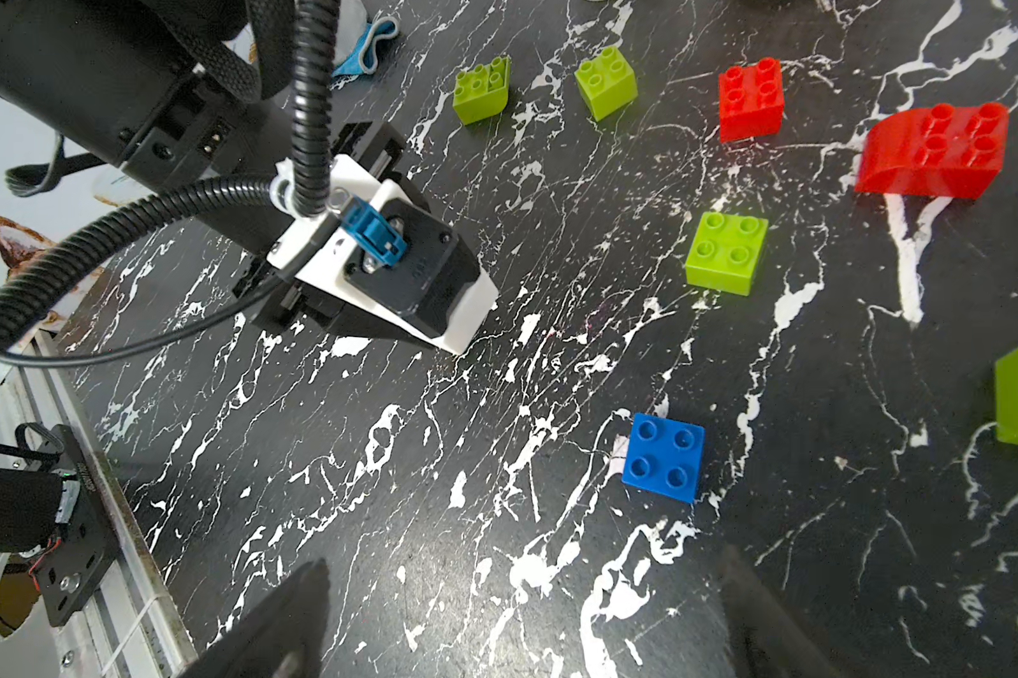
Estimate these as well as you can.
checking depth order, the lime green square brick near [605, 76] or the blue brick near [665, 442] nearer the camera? the blue brick
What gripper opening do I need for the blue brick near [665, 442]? roughly 1.2 inches
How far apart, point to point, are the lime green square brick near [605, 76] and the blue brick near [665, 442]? roughly 9.1 inches
